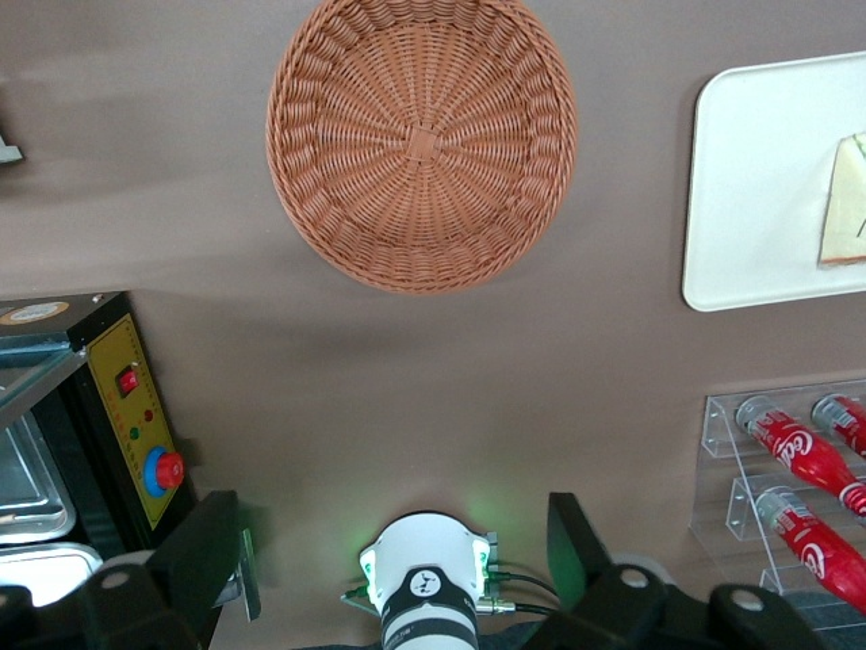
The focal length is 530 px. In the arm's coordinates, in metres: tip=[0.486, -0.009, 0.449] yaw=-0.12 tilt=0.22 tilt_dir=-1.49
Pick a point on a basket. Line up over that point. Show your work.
Basket: at (421, 140)
Where the gripper would land: (404, 229)
Offset right in the picture ≈ 0.020 m
Offset up in the picture ≈ 0.091 m
Picture right, in the arm's axes = (cos(yaw), sin(yaw)) = (cos(-0.12), sin(-0.12)) = (0.993, -0.120)
Picture up, in the arm's axes = (-sin(yaw), cos(yaw)) = (0.120, 0.993)
Move = offset right × picture right + offset up × picture up = 0.020 × (0.993, -0.120) + 0.091 × (0.120, 0.993) = (0.031, 0.088) m
Goal = tip + move = (0.486, -0.009) + (0.031, 0.088) = (0.517, 0.079) m
Length of the move = √(0.031² + 0.088²) = 0.093 m
Lined up before moving (within 0.02 m)? 0.093 ≥ 0.02, so no
